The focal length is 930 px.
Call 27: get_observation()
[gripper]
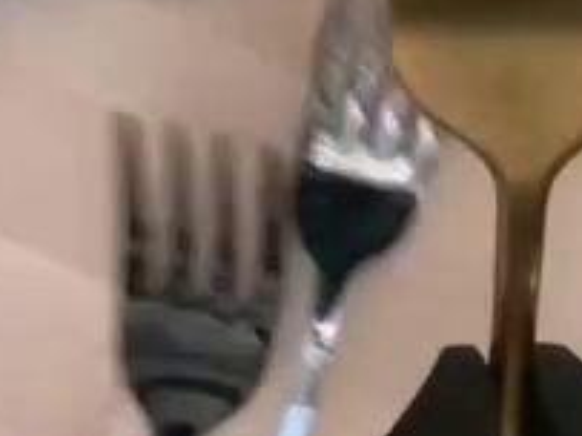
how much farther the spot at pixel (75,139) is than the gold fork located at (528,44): 2.5 inches
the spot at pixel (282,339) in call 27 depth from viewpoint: 6.2 inches
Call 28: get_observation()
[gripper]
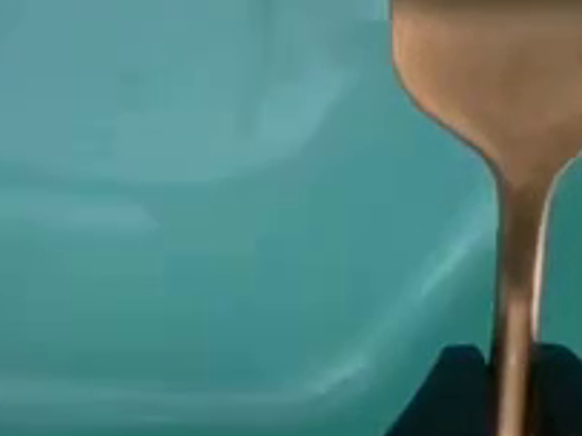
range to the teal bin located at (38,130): 5.4 inches
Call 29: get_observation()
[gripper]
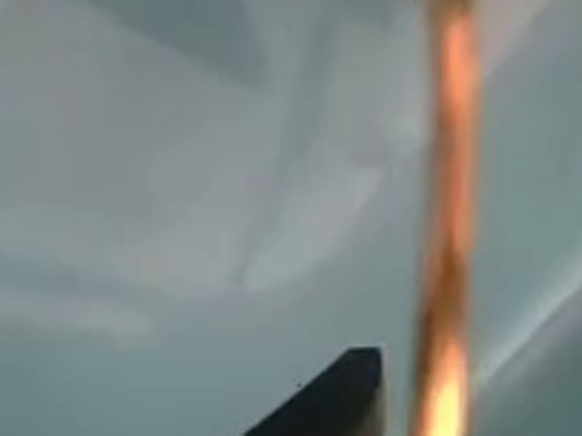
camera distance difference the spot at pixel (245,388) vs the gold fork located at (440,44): 1.6 inches
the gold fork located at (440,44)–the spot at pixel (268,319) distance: 2.2 inches
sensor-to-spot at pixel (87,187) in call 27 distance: 6.0 inches
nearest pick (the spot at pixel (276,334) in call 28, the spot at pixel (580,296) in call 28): the spot at pixel (580,296) in call 28
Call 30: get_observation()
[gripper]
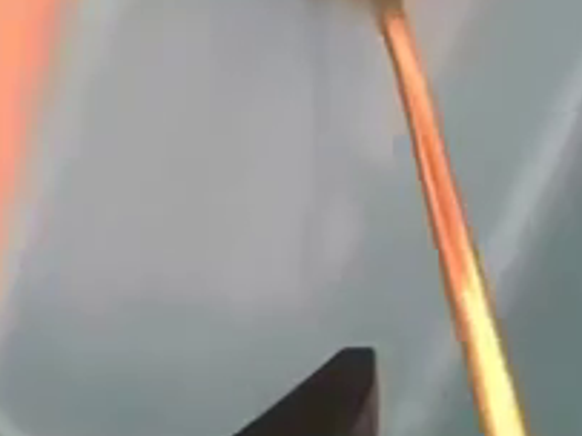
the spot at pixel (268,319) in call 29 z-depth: 6.0 inches
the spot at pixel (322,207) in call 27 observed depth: 5.8 inches
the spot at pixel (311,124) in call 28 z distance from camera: 5.8 inches
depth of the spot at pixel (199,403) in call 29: 6.4 inches
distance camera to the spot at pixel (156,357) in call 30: 8.0 inches
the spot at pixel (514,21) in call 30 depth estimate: 7.5 inches
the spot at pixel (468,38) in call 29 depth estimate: 4.8 inches
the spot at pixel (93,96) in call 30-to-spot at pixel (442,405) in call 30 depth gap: 2.3 inches
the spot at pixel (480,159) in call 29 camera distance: 5.5 inches
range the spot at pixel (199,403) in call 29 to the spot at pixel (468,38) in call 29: 3.1 inches
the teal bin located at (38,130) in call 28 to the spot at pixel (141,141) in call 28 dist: 0.6 inches
